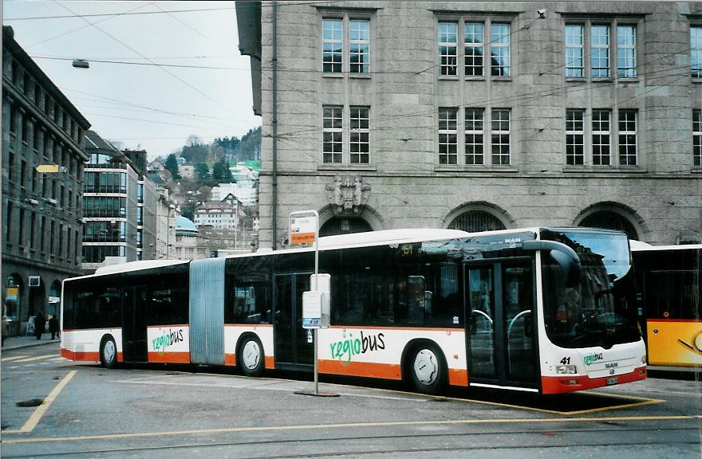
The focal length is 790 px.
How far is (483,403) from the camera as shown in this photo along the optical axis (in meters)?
13.5

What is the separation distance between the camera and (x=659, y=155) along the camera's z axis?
29.8 m

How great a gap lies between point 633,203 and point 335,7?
13.6 metres

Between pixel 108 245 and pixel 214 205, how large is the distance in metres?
30.0

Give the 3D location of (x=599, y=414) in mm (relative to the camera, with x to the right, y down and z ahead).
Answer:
(3792, 2830, 12000)

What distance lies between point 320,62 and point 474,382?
18.9 meters

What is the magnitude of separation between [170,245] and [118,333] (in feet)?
15.0

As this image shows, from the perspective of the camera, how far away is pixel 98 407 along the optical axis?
44.4ft

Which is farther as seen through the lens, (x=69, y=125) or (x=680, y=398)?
(x=69, y=125)

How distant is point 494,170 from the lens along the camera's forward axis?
30.0 meters

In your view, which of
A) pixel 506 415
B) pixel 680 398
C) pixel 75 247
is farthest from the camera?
pixel 75 247

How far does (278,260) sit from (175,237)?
940 centimetres

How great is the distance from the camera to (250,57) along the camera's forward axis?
121 ft

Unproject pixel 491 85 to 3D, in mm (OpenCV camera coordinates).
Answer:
(5404, -5558, 30359)

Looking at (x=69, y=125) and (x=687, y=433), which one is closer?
(x=687, y=433)

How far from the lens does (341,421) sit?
1148cm

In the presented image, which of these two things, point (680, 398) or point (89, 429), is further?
point (680, 398)

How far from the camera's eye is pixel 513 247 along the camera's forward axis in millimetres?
13375

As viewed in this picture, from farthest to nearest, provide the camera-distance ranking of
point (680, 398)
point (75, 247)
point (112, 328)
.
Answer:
point (75, 247) > point (112, 328) > point (680, 398)

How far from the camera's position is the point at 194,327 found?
20984 millimetres

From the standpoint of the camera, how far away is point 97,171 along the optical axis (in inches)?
1711

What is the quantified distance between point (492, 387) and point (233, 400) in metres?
4.61

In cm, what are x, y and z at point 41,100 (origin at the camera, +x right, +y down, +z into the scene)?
(-816, -342, 2077)
